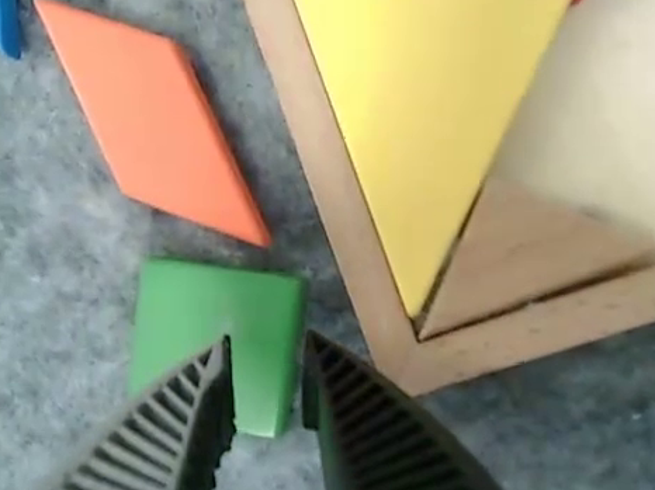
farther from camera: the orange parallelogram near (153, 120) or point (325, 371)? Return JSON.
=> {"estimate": "orange parallelogram near (153, 120)"}
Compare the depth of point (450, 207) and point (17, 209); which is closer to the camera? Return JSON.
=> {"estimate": "point (450, 207)"}
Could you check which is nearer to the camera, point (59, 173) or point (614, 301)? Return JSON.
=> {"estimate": "point (614, 301)"}
